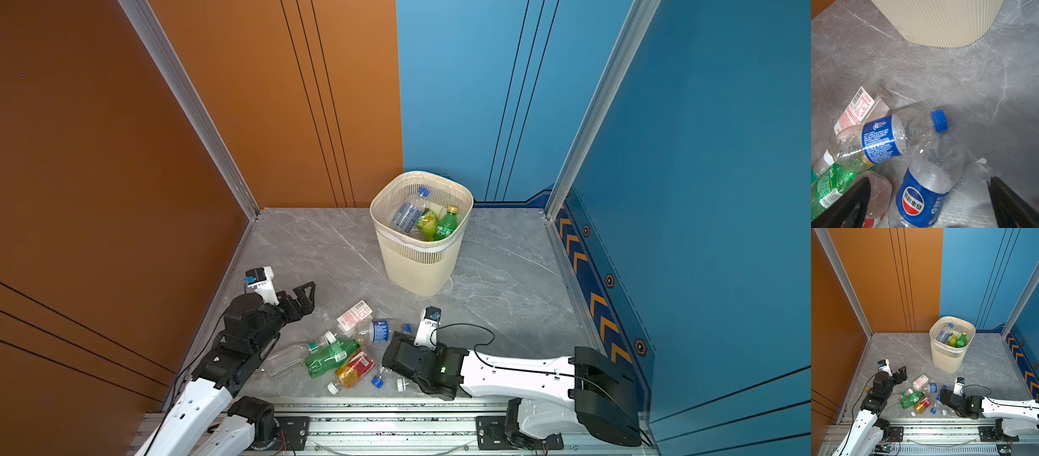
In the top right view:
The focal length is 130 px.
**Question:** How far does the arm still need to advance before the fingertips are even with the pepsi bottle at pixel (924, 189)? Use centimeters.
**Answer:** 2.2

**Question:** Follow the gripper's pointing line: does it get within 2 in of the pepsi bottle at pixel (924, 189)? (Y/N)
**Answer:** Y

